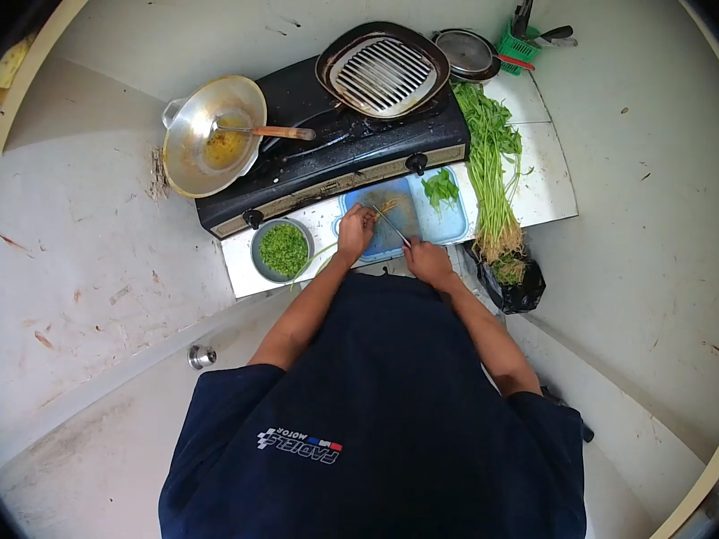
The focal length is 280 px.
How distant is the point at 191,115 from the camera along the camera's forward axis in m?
0.529

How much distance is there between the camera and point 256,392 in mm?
275

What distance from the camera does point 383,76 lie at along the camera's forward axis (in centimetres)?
52.4

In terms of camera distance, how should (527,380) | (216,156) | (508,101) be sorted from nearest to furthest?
(527,380) < (216,156) < (508,101)

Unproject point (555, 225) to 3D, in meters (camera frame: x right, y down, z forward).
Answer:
(0.697, -0.164, 0.799)

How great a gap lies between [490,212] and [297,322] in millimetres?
539

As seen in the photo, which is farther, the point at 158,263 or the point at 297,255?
the point at 297,255

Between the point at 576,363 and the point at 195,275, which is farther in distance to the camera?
the point at 576,363

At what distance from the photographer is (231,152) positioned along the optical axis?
58.2 cm

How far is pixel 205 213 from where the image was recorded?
0.644 meters

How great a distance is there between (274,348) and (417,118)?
554 millimetres

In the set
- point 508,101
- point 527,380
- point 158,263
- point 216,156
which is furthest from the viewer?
point 508,101

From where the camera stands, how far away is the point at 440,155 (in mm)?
620

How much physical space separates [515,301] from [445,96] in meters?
0.889

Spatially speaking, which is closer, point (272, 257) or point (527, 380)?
point (527, 380)

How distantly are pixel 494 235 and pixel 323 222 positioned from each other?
0.454 metres

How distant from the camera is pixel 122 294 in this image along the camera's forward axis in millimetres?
383

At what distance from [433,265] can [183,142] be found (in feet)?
2.267

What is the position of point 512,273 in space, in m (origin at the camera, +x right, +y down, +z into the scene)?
(0.670, 0.011, 1.082)

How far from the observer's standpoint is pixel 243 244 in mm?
767

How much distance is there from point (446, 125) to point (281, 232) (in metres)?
0.488

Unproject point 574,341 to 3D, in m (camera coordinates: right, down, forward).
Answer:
(0.763, 0.248, 0.739)

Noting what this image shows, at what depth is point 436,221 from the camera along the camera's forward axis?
2.272 feet
